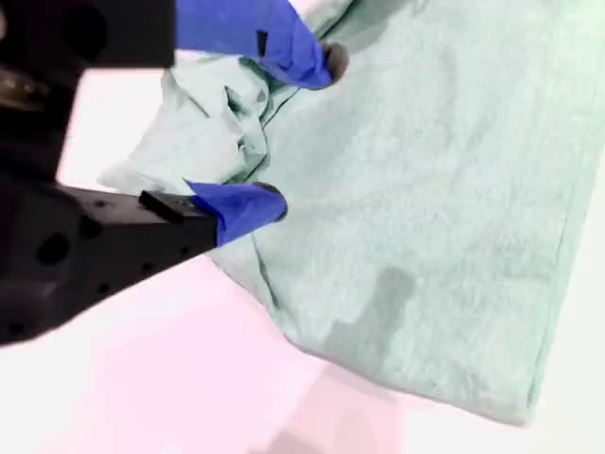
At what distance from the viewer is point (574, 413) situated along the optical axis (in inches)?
4.00

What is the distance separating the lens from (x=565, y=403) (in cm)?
10.3

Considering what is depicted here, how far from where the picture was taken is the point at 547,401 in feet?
0.344
